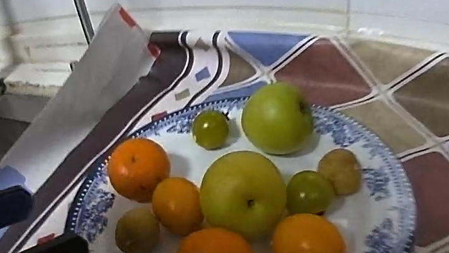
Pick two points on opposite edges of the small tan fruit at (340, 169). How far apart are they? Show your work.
Physical size ≈ 3.0 cm
Opposite edges: (327, 153), (358, 190)
Size in pixels = √((358 - 327)² + (190 - 153)²) = 48 px
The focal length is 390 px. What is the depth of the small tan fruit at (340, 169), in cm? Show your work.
Distance from the camera = focal length · physical size / size in pixels = 390 · 3.0 / 48 = 24.4 cm
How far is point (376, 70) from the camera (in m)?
0.318
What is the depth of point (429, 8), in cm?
29.6
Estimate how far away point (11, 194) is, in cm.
15.4
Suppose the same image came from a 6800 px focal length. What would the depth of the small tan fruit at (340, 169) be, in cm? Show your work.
Distance from the camera = focal length · physical size / size in pixels = 6800 · 3.0 / 48 = 425.0 cm
